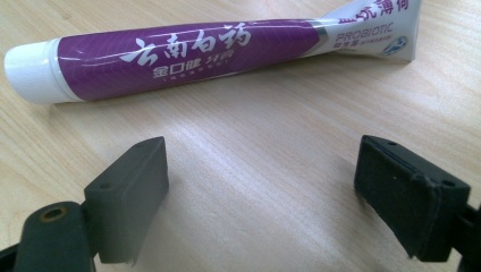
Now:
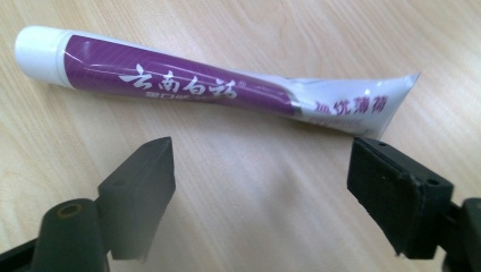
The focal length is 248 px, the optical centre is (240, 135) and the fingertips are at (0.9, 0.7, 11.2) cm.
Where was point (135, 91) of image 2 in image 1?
[141, 72]
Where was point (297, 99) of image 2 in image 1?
[319, 21]
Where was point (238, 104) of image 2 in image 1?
[255, 52]
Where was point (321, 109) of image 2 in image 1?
[345, 20]
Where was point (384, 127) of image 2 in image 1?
[416, 31]
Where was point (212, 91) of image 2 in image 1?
[224, 39]
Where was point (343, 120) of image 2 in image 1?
[372, 28]
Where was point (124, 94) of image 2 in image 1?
[129, 92]
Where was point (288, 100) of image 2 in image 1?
[309, 25]
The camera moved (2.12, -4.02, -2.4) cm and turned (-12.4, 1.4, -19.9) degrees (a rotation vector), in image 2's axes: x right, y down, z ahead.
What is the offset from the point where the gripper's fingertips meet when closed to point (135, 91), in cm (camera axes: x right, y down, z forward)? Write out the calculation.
Same point in image 1: (141, 72)
Lens distortion: small
Corrected for the turn = (141, 72) rotated by (12.4, -1.4, 19.9) degrees = (164, -25)
Disparity in y = -25 - 91 = -116 px
Pixels from centre = -25 - 135 = -160 px
Depth = (focal length * move down - pixels from centre * move ahead) / disparity = (248 * (-4.02) - (-160) * (-2.4)) / (-116) = (-996.96 - 384) / (-116) = -1380.96 / (-116) = 11.9 cm
Right of the camera = (x - centre x) * depth / focal length = (135 - 240) * 11.9 / 248 = -5.0 cm
Down from the camera = (y - centre y) * depth / focal length = (91 - 135) * 11.9 / 248 = -2.1 cm
From the fingertips = (right, down, depth) - fingertips = (-5.0, -2.1, 11.9) - (0.9, 0.7, 11.2) = (-5.9, -2.8, 0.7) cm
Between the fingers? no
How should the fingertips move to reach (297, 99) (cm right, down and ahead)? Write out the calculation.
Same point in image 1: (319, 21)
Lens distortion: small
Corrected for the turn = (319, 21) rotated by (12.4, -1.4, 19.9) degrees = (369, -11)
Disparity in y = -11 - 99 = -110 px
Pixels from centre = -11 - 135 = -146 px
Depth = (focal length * move down - pixels from centre * move ahead) / disparity = (248 * (-4.02) - (-146) * (-2.4)) / (-110) = (-996.96 - 350.4) / (-110) = -1347.36 / (-110) = 12.2 cm
Right of the camera = (x - centre x) * depth / focal length = (297 - 240) * 12.2 / 248 = 2.8 cm
Down from the camera = (y - centre y) * depth / focal length = (99 - 135) * 12.2 / 248 = -1.8 cm
From the fingertips = (right, down, depth) - fingertips = (2.8, -1.8, 12.2) - (0.9, 0.7, 11.2) = (1.9, -2.5, 1.0) cm
Between the fingers? no
